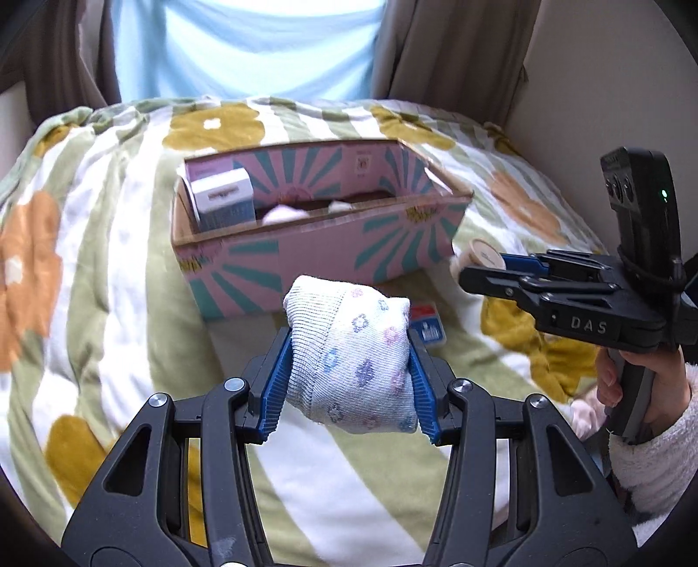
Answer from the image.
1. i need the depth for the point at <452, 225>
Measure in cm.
32.1
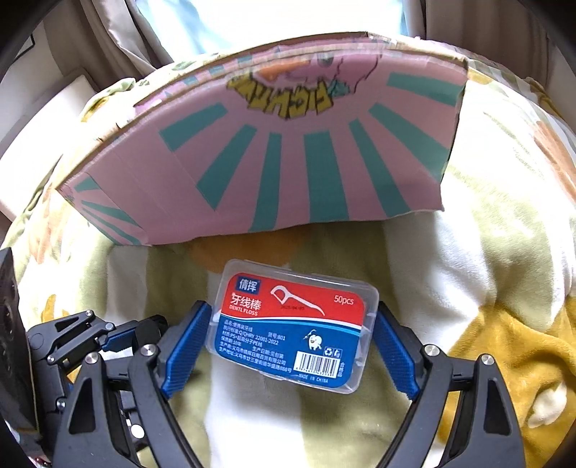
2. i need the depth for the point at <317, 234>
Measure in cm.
15.7
